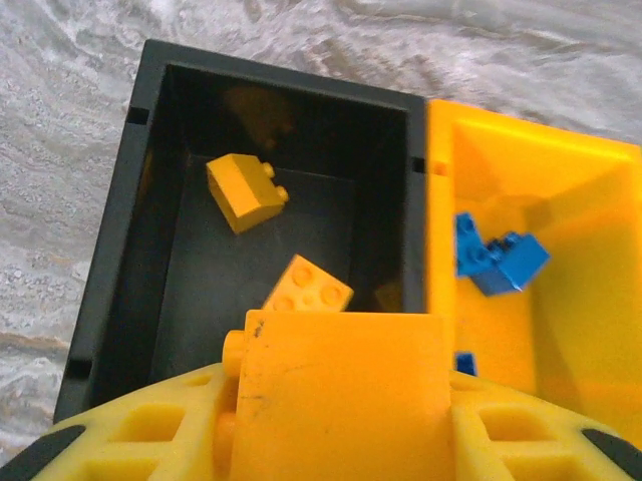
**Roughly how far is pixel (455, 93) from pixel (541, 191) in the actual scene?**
Around 3.8 inches, point to point.

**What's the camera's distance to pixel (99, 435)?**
It's 2.4 inches away.

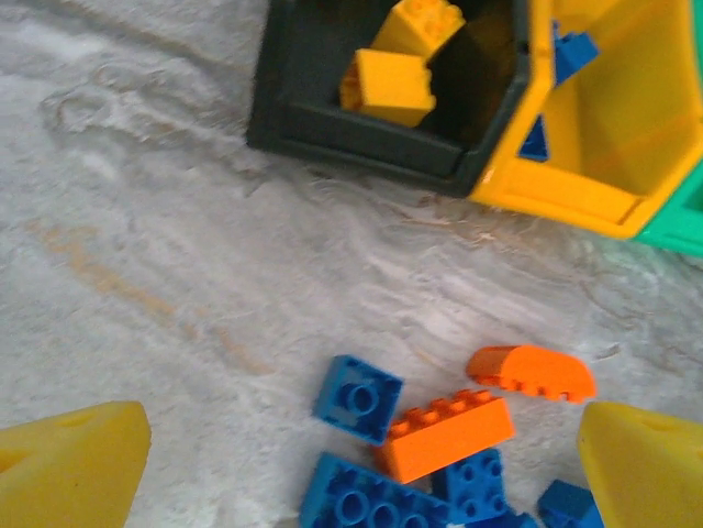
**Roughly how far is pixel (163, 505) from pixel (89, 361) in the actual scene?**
Around 2.7 inches, point to point.

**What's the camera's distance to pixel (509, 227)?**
It's 10.9 inches away.

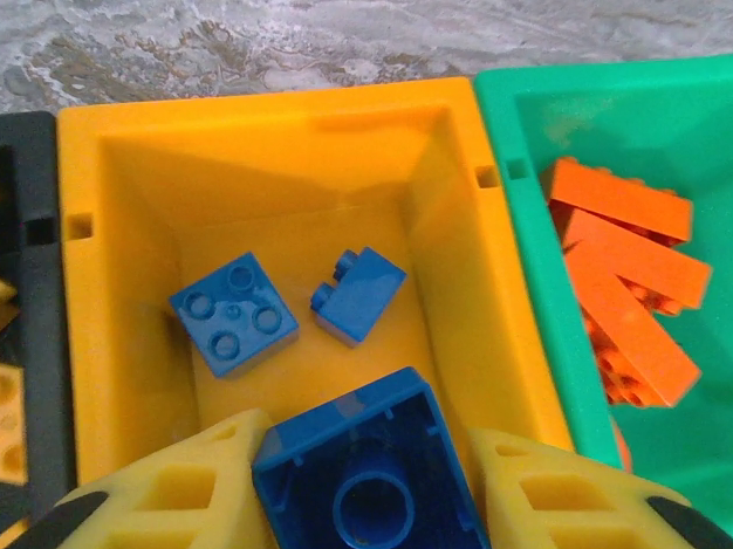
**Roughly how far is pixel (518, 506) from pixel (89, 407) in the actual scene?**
Around 3.8 inches, point to point.

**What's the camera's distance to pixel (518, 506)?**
It's 2.4 inches away.

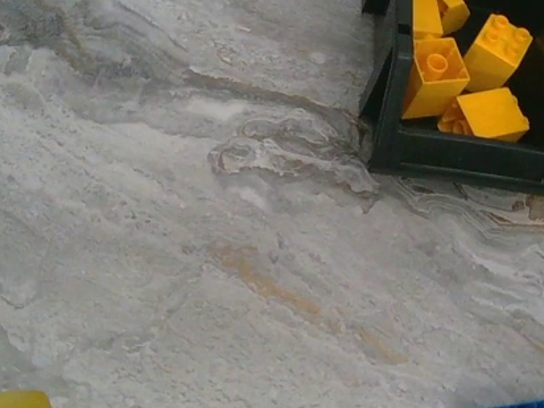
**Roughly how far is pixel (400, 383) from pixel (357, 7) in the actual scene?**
Around 10.4 inches, point to point.

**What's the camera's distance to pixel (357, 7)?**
It's 15.0 inches away.

